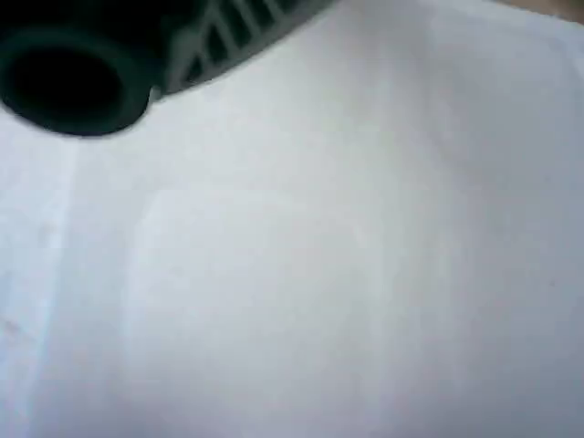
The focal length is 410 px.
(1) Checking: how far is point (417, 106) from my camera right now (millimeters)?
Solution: Roughly 121 mm.
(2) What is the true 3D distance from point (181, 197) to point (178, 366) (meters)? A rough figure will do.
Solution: Somewhere around 0.04 m.
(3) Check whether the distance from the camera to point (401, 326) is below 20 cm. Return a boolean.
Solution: True
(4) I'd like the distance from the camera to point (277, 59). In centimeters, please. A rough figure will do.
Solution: It's 12 cm away.
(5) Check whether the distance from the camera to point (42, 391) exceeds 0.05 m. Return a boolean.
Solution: True
